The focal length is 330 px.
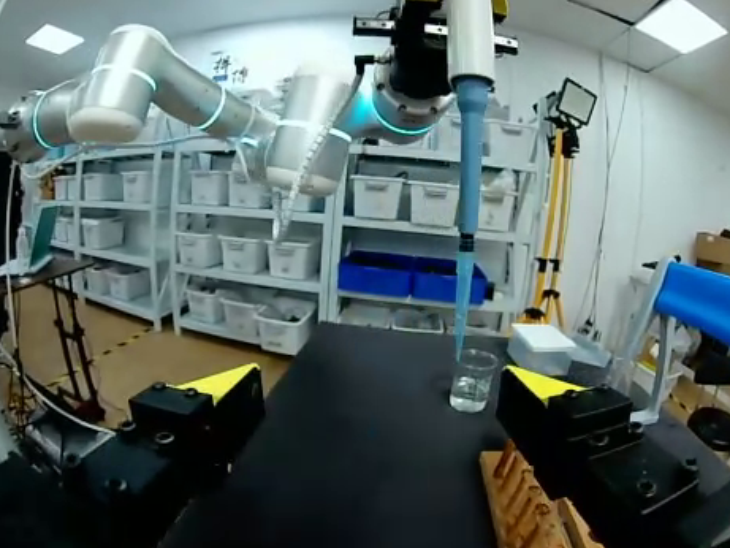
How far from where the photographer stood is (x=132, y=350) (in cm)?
182.7

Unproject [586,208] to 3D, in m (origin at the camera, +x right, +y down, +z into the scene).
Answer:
(1.710, -0.487, 2.138)

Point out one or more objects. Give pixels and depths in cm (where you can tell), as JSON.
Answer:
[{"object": "rack", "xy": [543, 539]}, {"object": "glass beaker", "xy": [472, 382]}, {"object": "pipette", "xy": [467, 26], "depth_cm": 12.6}]

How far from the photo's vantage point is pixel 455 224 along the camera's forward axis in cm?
177.4

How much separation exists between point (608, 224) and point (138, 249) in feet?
13.132

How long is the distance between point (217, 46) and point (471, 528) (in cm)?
338.6

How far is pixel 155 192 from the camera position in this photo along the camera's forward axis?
2.000 metres

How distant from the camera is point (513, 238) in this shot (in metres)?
1.760

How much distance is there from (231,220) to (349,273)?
3.897ft

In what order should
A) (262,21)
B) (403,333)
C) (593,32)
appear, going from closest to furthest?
(403,333)
(593,32)
(262,21)

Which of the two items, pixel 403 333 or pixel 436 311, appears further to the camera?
pixel 436 311

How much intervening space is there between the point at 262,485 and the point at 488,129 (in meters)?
1.958

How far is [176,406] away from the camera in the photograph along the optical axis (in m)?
0.069

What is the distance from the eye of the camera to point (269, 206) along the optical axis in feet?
6.649

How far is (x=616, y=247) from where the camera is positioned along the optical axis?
2.179 meters

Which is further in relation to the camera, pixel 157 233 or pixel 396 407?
pixel 157 233

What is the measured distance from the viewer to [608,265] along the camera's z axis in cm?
221.4

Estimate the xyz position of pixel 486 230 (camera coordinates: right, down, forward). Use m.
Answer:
(0.680, -0.240, 1.772)
